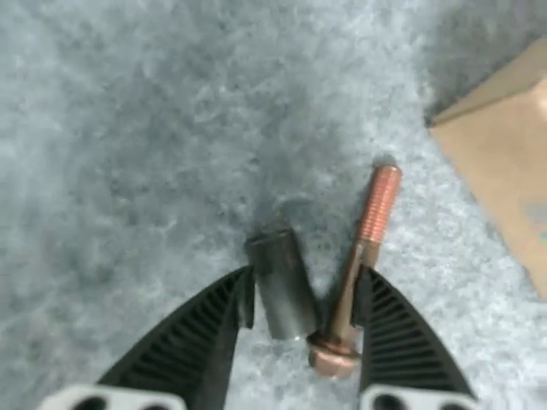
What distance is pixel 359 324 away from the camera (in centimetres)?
10.9

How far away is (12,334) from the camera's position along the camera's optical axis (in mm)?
127

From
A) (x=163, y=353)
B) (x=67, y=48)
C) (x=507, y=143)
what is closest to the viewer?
(x=163, y=353)

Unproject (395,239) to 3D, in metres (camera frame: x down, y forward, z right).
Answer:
(0.012, 0.141, 0.041)

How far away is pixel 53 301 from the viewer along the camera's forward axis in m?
0.129

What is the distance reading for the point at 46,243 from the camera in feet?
0.421

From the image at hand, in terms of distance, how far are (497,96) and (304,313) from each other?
0.085m

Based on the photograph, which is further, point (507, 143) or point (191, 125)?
point (191, 125)

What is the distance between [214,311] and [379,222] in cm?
6.3

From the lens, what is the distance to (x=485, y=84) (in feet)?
0.433

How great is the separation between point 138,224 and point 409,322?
0.091 meters

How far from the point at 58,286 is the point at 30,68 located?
2.86 inches

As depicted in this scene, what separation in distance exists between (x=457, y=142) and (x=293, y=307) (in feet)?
0.253

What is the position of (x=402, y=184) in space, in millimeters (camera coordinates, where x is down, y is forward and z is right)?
(-8, 141, 43)

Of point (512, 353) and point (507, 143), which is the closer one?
point (507, 143)

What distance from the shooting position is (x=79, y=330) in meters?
0.130

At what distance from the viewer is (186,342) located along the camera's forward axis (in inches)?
3.56

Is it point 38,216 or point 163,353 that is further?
point 38,216

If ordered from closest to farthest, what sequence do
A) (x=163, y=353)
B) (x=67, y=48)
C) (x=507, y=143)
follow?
(x=163, y=353) < (x=507, y=143) < (x=67, y=48)

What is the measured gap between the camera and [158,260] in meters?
0.132

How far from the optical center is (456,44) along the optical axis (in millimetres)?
143

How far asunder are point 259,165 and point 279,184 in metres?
0.010

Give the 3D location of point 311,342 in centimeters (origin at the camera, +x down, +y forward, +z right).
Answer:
(4.6, 13.0, 0.9)
